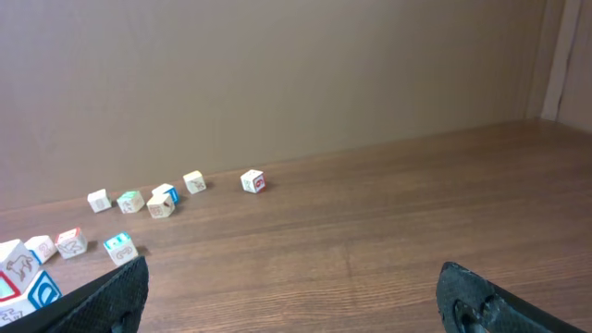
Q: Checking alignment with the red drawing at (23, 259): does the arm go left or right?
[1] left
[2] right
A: 1
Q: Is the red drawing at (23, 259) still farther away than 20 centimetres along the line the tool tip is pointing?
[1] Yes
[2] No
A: 2
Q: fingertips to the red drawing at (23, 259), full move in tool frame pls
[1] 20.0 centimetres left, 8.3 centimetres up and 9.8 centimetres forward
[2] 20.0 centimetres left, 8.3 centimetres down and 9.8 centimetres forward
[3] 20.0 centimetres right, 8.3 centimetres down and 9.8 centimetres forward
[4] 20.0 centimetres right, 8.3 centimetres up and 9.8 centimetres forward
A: 2
